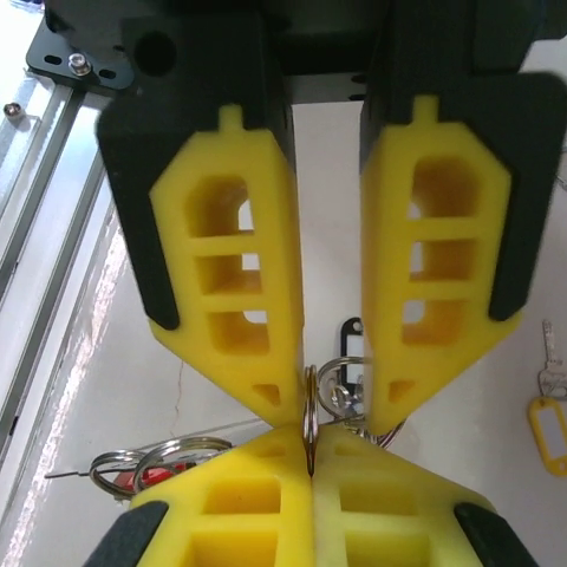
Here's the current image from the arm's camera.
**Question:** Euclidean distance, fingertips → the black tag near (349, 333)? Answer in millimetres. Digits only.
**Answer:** 194

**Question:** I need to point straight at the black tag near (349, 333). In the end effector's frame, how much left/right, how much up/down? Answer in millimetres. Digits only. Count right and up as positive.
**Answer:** (24, -84)

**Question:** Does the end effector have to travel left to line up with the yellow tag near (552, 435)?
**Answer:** no

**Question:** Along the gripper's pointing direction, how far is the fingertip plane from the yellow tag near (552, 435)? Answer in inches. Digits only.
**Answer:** 5.8

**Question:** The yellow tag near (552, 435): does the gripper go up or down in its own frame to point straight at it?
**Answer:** down

